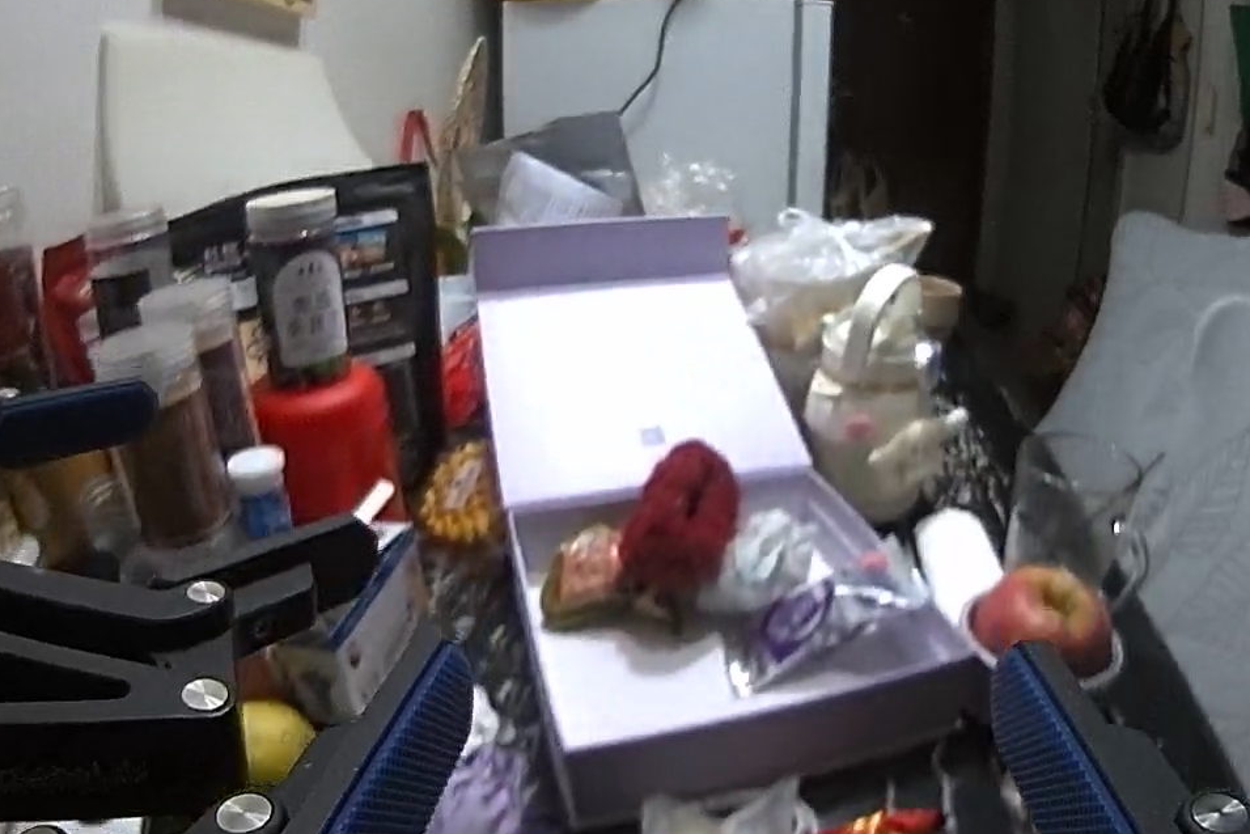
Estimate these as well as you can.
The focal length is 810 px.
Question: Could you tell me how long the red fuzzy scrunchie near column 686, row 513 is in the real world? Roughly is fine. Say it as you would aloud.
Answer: Ten centimetres.

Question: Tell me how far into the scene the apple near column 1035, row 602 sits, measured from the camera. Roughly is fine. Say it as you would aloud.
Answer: Forty centimetres.

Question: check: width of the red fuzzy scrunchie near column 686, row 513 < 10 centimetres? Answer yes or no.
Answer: Yes.

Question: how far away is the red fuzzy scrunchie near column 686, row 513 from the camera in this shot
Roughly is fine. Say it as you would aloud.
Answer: Forty-nine centimetres.

